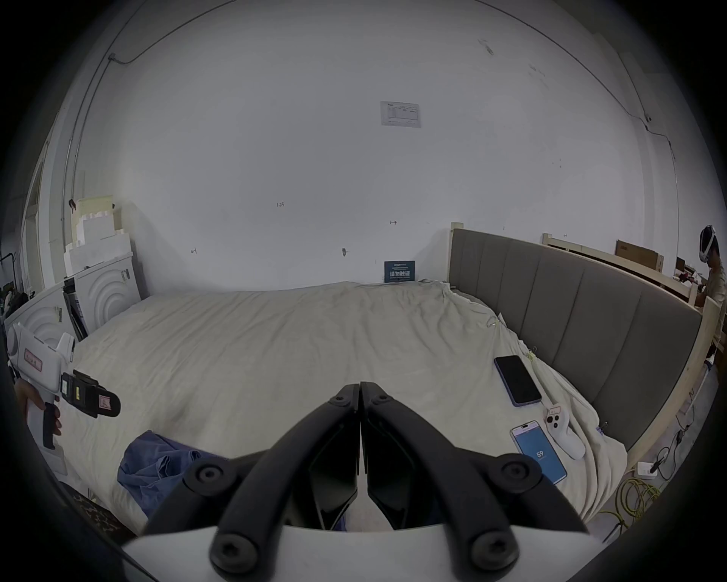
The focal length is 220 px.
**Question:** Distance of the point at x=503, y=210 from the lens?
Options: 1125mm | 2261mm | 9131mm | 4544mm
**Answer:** 1125mm

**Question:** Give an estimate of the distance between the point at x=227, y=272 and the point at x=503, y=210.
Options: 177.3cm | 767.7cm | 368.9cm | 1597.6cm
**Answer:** 177.3cm

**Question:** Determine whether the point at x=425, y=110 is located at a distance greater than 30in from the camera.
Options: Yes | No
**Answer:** Yes

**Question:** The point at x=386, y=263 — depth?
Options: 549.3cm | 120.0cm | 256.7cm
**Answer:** 120.0cm

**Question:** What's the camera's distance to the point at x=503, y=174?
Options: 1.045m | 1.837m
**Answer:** 1.045m

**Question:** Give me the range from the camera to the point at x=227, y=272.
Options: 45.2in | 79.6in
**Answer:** 45.2in

